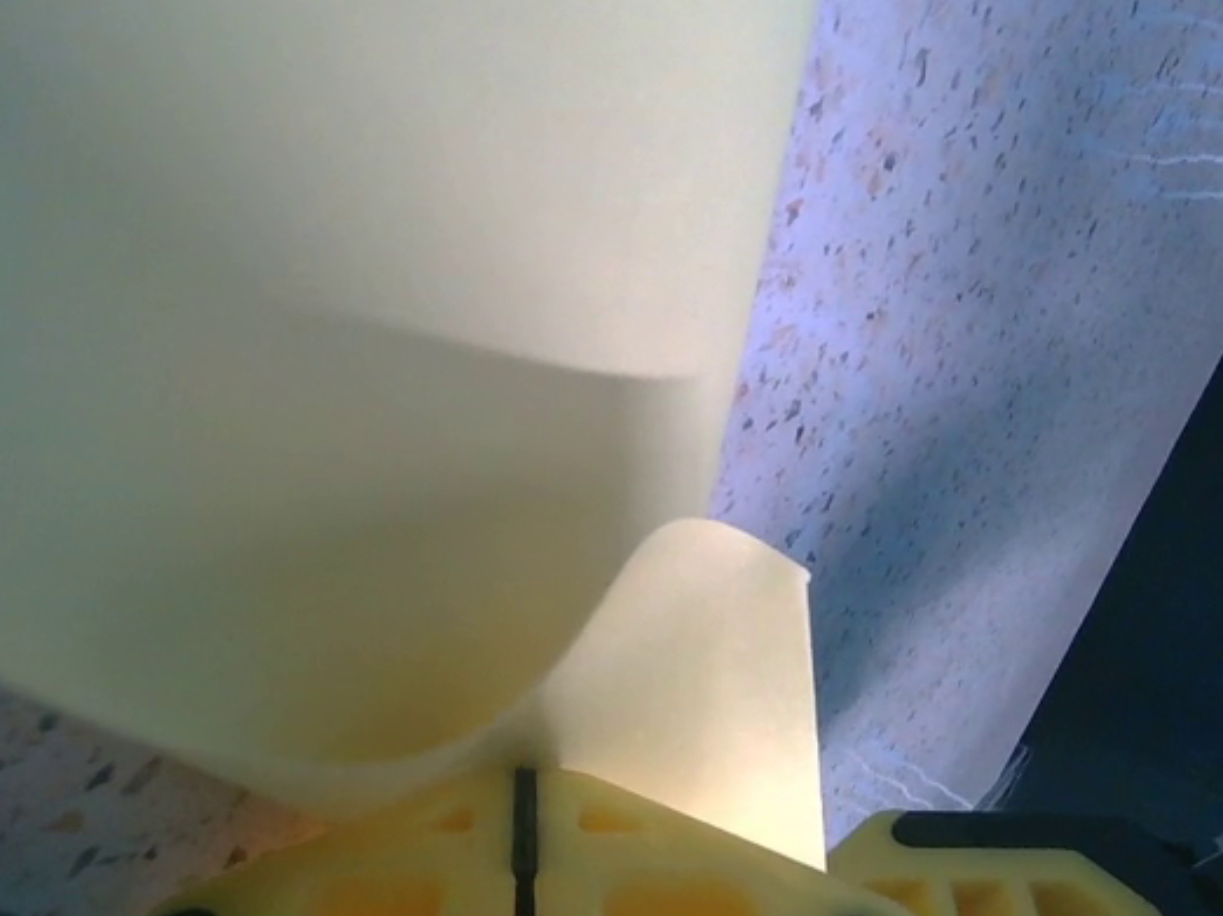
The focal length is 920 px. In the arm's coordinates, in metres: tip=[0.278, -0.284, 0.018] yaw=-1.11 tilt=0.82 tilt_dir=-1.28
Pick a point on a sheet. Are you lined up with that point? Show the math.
Sheet: at (233, 272)
Going straight down, the gripper lands at: (472, 773)
Offset right in the image ≈ -0.016 m
Offset up in the image ≈ 0.060 m
Image right, in the arm's axes = (cos(yaw), sin(yaw)) = (cos(-1.11), sin(-1.11)) = (0.445, -0.896)
Image up, in the arm's axes = (-sin(yaw), cos(yaw)) = (0.896, 0.445)
Move = offset right * image right + offset up * image up = -0.016 * (0.445, -0.896) + 0.060 * (0.896, 0.445) = (0.047, 0.041) m
New position = tip + move = (0.278, -0.284) + (0.047, 0.041) = (0.325, -0.243) m
Length of the move = sqrt(0.047^2 + 0.041^2) = 0.062 m
Lined up (within 0.02 m)? 0.062 >= 0.02, so no
